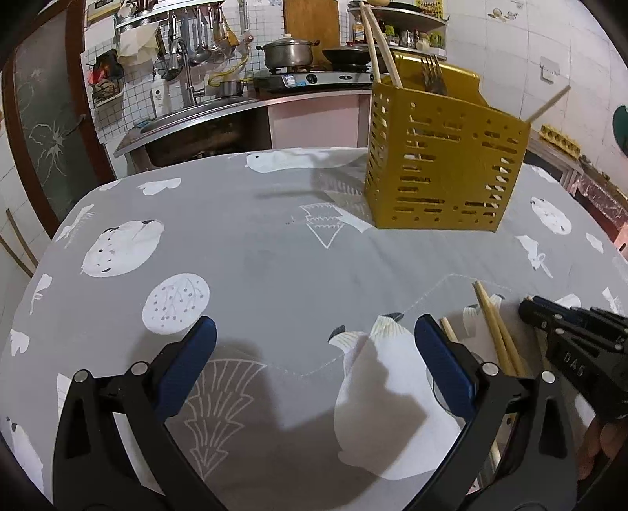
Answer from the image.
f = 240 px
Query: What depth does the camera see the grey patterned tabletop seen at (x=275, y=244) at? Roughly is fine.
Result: The range from the camera to the grey patterned tabletop seen at (x=275, y=244) is 21 centimeters.
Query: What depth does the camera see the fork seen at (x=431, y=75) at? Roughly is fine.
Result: The range from the camera to the fork seen at (x=431, y=75) is 18 centimeters.
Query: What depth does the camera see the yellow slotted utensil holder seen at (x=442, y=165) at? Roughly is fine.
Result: The range from the camera to the yellow slotted utensil holder seen at (x=442, y=165) is 18 centimeters.
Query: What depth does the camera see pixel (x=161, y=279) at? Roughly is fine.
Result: The range from the camera to pixel (x=161, y=279) is 18 centimeters.
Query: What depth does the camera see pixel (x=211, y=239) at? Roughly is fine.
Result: The range from the camera to pixel (x=211, y=239) is 21 centimeters.
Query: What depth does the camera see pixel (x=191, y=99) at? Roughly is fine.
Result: The range from the camera to pixel (x=191, y=99) is 98 centimeters.
